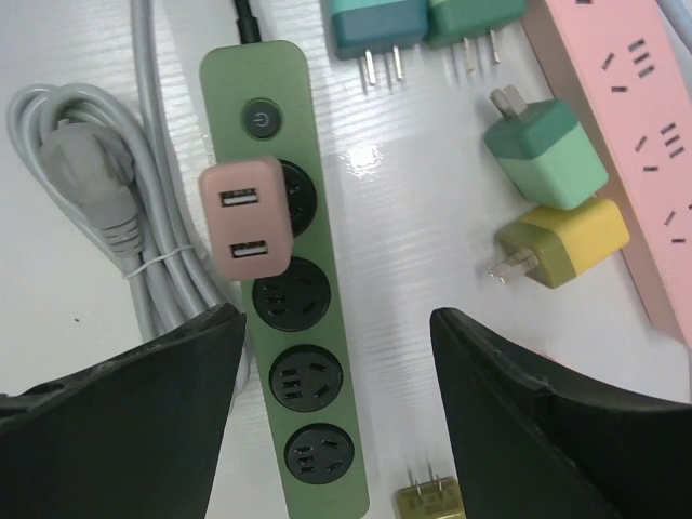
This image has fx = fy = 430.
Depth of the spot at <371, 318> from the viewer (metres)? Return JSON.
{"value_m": 0.238}
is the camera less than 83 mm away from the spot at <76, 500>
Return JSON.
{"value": true}
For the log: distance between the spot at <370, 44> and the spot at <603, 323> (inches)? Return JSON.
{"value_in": 8.1}
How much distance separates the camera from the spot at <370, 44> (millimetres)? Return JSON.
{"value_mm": 183}
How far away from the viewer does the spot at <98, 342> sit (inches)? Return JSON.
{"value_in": 9.0}
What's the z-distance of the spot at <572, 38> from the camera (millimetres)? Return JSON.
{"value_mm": 185}
